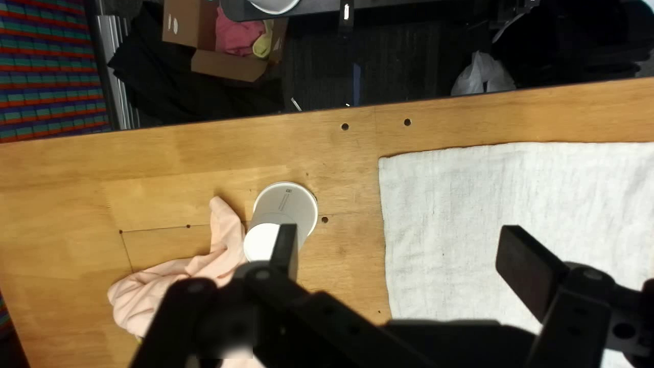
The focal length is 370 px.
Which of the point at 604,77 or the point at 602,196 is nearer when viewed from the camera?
the point at 602,196

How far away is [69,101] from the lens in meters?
1.137

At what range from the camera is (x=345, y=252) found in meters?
0.548

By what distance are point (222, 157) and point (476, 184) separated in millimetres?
347

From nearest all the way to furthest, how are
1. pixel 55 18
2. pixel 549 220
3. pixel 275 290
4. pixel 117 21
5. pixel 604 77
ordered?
1. pixel 275 290
2. pixel 549 220
3. pixel 604 77
4. pixel 55 18
5. pixel 117 21

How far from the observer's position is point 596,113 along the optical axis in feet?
1.526

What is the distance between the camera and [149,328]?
0.092 meters

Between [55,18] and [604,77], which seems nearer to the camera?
[604,77]

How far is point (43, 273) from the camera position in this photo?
59.1 centimetres

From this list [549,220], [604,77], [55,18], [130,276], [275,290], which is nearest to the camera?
[275,290]

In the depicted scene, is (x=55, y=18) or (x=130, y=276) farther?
(x=55, y=18)

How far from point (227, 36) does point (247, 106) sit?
240mm

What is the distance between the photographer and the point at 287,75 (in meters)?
1.421

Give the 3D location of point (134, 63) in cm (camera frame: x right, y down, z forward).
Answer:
(-65.1, -41.4, 126.2)

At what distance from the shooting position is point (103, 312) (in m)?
0.606

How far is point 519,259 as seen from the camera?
0.466ft

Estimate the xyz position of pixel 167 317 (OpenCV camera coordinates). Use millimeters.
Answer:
(-41, 33, 95)

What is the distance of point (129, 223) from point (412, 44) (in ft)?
3.831

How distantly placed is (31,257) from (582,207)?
0.807 meters

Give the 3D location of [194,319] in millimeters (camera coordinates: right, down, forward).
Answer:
(-34, 34, 94)

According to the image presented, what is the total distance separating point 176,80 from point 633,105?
1.252m

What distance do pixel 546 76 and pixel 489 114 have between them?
72.5cm

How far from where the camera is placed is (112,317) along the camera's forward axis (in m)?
0.608
